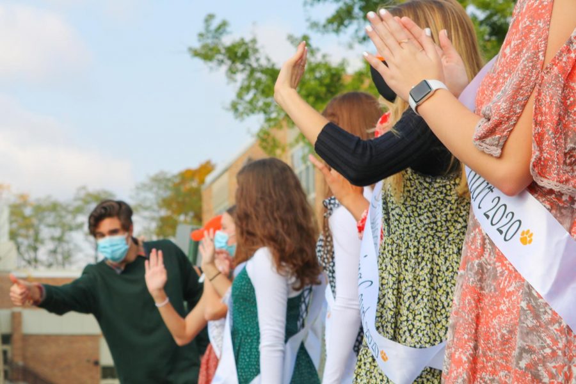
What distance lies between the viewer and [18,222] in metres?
77.3

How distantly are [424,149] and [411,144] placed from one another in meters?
0.04

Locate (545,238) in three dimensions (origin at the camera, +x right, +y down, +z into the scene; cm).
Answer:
(57, 10, 199)

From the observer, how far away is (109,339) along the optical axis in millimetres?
6691

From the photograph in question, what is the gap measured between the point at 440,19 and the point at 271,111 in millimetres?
12123

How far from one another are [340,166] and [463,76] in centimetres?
43

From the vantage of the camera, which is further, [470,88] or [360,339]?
[360,339]

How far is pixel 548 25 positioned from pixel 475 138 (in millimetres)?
291

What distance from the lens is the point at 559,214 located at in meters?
2.00

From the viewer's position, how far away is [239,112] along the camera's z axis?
1491cm

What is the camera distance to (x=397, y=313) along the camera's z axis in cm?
276

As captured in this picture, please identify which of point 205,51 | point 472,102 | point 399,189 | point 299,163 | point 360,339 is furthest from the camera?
point 299,163

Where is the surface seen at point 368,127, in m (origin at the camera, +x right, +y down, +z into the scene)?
(0.37, -0.30, 4.18)

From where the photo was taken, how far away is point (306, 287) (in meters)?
4.68

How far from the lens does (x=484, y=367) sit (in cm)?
210

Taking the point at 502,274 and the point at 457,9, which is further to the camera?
the point at 457,9

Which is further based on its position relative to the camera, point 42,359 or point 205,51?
point 42,359

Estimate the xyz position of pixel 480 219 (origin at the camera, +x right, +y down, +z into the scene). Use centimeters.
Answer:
(47, 7, 219)

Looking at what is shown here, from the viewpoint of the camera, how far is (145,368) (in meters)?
6.42

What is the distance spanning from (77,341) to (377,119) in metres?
59.9

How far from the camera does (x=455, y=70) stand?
2537 mm

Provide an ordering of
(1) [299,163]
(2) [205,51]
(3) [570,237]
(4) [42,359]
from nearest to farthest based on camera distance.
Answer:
(3) [570,237]
(2) [205,51]
(1) [299,163]
(4) [42,359]

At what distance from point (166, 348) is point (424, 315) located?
4028 mm
